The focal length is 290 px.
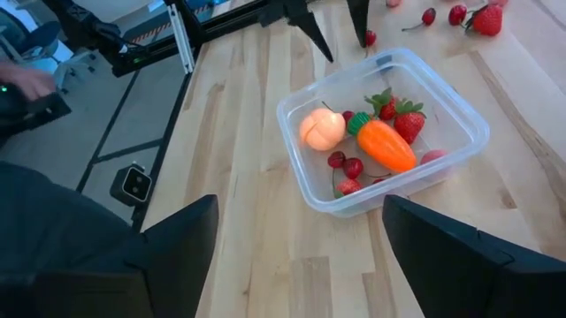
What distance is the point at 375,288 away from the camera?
0.260m

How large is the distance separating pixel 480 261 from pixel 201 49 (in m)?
0.733

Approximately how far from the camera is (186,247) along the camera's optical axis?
0.075m

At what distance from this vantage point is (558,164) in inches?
10.28

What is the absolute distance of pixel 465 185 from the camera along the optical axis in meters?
0.281

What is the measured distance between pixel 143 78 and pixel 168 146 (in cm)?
278.5

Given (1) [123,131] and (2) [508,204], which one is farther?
(1) [123,131]

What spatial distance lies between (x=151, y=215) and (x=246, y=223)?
0.545 ft

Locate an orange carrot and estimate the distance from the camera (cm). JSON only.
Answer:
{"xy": [387, 145], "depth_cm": 30.0}

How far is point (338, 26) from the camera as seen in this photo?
527 mm

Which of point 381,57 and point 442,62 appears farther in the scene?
point 442,62

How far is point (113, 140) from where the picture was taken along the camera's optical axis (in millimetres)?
2393

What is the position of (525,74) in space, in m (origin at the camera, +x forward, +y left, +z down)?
(0.325, -0.279, -0.096)

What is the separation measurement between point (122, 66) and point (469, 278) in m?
0.906

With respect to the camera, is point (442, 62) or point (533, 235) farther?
point (442, 62)

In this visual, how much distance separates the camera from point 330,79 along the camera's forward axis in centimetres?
34.7

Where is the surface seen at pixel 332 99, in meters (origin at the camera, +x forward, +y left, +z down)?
(0.363, -0.064, -0.075)

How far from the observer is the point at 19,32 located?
10.451 ft

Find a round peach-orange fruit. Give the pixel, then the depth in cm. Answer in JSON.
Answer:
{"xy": [322, 130], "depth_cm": 33.7}
